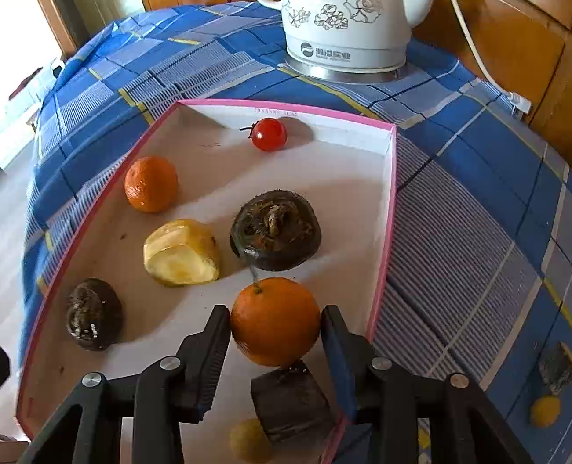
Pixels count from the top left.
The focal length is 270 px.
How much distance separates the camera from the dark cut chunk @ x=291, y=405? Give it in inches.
3.5

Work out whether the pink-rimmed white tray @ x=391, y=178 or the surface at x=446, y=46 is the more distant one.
surface at x=446, y=46

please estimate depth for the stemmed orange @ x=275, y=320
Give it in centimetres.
10.3

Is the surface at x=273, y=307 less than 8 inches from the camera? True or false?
True.

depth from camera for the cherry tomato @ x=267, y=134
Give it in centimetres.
18.7

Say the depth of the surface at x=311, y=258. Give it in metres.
0.156

